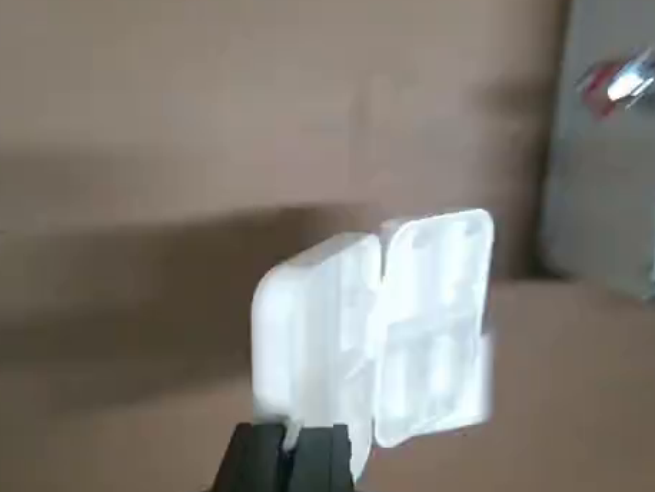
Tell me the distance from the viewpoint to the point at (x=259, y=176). 35.8 centimeters.
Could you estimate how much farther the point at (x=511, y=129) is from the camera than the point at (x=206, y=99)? 6.2 centimeters.
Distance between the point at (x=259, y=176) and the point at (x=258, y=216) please 2.6 centimeters.
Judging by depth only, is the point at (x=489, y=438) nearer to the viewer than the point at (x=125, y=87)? No.
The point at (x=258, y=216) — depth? 36.2 centimeters.
